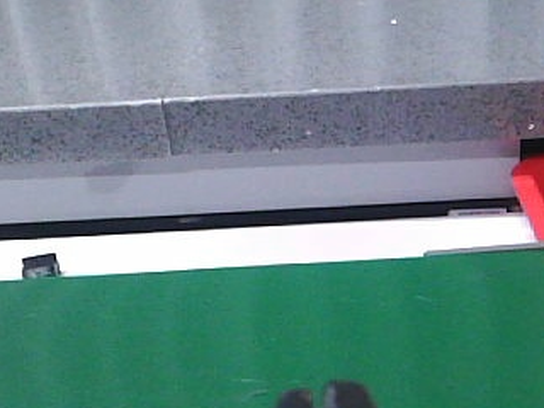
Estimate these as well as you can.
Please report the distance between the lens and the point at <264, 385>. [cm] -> 30.3 cm.
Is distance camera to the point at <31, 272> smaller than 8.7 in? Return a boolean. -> False
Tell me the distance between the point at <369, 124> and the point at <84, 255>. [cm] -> 20.4 cm.
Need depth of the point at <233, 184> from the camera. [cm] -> 56.8 cm.
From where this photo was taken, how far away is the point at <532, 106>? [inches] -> 19.7 in.
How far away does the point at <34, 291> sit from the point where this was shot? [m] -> 0.379 m.
